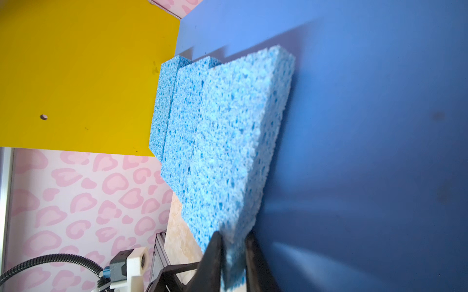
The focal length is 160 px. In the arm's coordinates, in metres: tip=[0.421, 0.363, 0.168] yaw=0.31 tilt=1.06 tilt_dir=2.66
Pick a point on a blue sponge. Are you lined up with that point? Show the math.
Blue sponge: pixel (235, 141)
Spot straight below the gripper: (246, 235)
Error right in the picture ≈ 0.016 m, after correcting for the viewing angle (in raw pixels, the point is left of the landing spot)
Error up in the picture ≈ 0.050 m
Picture right, in the arm's axes = (cos(yaw), sin(yaw)) = (cos(0.31), sin(0.31)) = (0.952, 0.305)
Picture up, in the arm's axes = (-sin(yaw), cos(yaw)) = (-0.305, 0.952)
Move = error right × picture right + error up × picture up = 0.016 × (0.952, 0.305) + 0.050 × (-0.305, 0.952) = (0.000, 0.052) m
New position = tip + move = (0.421, 0.363) + (0.000, 0.052) = (0.421, 0.415) m
Distance to move = √(0.000² + 0.052²) = 0.052 m
Lined up (within 0.02 m)? 0.052 ≥ 0.02, so no
